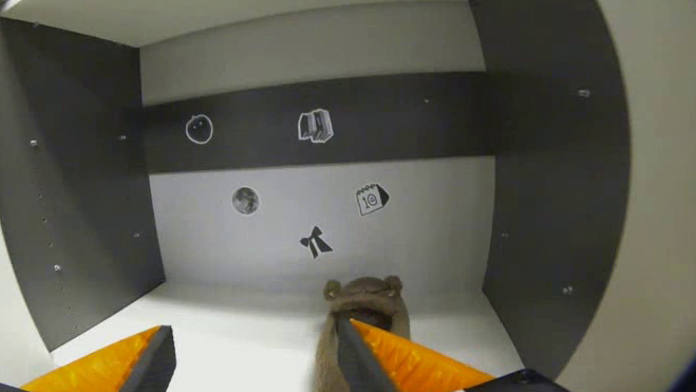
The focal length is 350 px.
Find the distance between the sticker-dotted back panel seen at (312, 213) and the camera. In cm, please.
43.5 cm
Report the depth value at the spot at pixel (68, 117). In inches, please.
10.9 in
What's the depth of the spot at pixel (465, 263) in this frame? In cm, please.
43.3 cm
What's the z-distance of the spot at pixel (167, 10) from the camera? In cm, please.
30.6 cm
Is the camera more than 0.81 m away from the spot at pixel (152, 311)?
no
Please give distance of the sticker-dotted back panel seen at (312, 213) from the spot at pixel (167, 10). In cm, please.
35.2 cm
